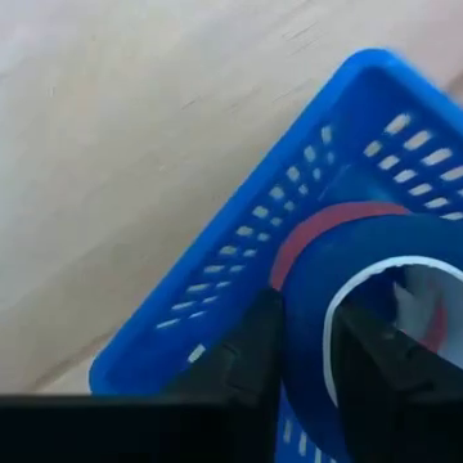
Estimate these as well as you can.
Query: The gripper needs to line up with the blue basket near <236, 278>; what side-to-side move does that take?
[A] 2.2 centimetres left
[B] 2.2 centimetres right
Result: [A] 2.2 centimetres left
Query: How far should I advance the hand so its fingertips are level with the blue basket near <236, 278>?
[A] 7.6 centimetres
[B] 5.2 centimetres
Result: [B] 5.2 centimetres
